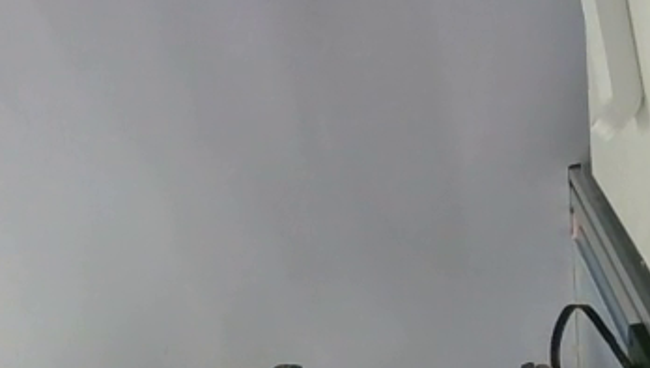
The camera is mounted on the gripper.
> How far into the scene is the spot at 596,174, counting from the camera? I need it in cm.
Around 63.5 cm.
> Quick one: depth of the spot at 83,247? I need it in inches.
Around 31.2 in.
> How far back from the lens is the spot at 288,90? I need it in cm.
Around 71.5 cm.
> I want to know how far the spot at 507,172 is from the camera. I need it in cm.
Around 75.3 cm.
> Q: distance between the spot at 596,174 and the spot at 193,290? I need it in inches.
Around 16.1 in.
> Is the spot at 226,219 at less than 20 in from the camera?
No.
